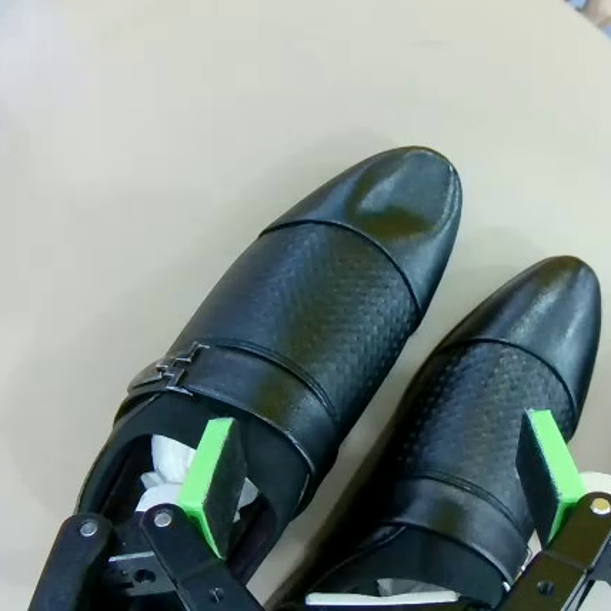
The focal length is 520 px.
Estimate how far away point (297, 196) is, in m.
0.269
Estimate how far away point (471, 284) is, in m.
0.276
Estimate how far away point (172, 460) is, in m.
0.172
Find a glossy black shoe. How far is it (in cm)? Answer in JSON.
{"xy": [291, 343], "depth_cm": 19.2}
